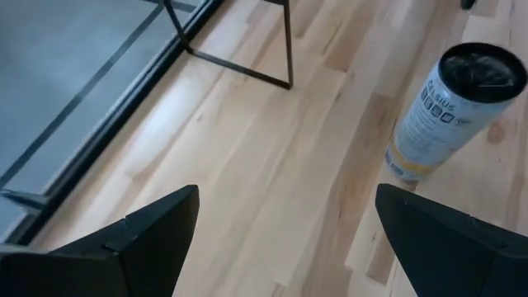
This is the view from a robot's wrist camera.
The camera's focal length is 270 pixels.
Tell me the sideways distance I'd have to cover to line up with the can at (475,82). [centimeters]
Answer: 13.6 cm right
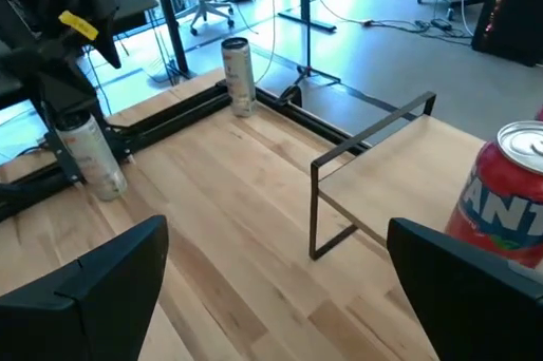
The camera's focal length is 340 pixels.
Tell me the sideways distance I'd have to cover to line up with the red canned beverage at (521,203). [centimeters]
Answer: 15.2 cm right
